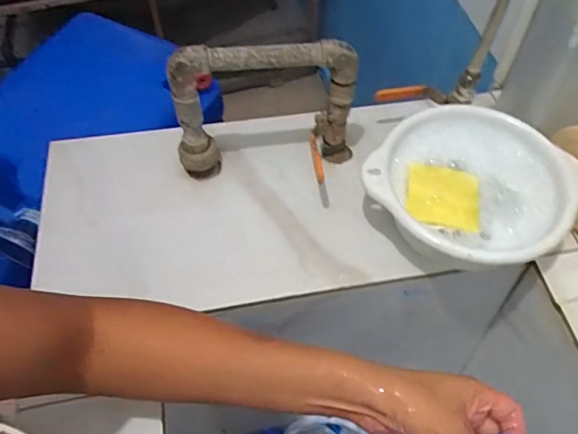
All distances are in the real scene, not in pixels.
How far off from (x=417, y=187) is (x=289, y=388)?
0.266m

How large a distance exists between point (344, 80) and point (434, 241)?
0.645 feet

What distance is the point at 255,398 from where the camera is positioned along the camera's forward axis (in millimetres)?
372

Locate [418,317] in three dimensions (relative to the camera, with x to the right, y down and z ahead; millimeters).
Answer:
(159, 123, 614)

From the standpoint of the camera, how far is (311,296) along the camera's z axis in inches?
21.30

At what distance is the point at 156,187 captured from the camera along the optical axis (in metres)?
0.631

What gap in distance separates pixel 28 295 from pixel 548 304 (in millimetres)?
506

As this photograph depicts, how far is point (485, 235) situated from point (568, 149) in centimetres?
14.2

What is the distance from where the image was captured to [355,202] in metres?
0.607

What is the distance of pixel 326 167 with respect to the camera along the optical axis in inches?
25.09

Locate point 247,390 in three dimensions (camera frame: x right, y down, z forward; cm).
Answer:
(-3.0, 12.6, 37.1)

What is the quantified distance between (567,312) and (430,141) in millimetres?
232

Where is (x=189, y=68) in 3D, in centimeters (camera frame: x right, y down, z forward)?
(-9.8, -14.6, 50.5)

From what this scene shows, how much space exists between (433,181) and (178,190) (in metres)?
0.302

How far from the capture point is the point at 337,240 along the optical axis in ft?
1.929

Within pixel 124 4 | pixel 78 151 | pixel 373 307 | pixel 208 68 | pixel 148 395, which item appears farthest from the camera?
pixel 124 4

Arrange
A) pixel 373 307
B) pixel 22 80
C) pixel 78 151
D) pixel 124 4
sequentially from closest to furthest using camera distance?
pixel 373 307 → pixel 78 151 → pixel 22 80 → pixel 124 4

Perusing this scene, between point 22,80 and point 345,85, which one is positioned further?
point 22,80

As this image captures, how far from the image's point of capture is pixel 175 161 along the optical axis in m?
0.634

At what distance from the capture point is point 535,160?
0.544m

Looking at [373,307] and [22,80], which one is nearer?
[373,307]

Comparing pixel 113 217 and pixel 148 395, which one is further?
pixel 113 217

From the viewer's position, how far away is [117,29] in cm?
93.4
